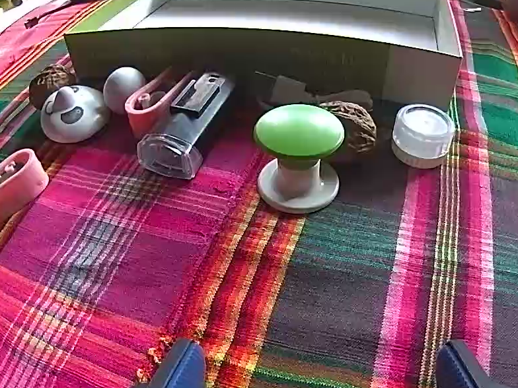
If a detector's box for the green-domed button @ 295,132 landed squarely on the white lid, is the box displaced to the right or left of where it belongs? right
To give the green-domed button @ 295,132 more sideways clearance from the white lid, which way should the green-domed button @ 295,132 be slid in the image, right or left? left
